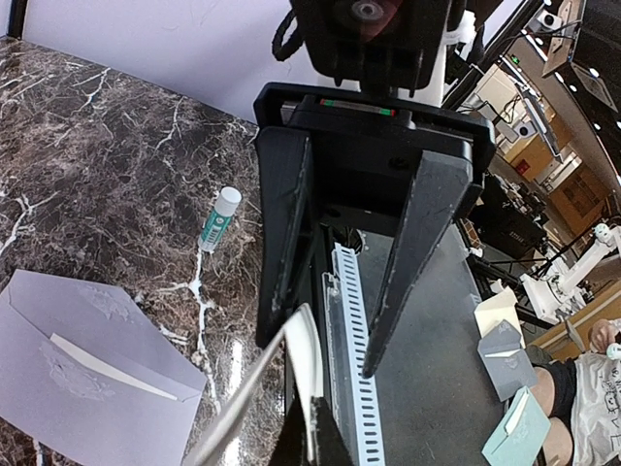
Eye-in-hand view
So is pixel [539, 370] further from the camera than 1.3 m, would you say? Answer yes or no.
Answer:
No.
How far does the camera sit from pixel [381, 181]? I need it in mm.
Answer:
Estimated at 149 mm.
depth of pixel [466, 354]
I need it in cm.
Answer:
About 52.1 cm.
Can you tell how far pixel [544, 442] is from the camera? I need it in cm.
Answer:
The camera is 48.0 cm from pixel [544, 442].
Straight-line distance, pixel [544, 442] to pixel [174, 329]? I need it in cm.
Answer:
Roughly 75.2 cm in a straight line.
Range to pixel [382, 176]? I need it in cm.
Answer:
14.7 cm from the camera.
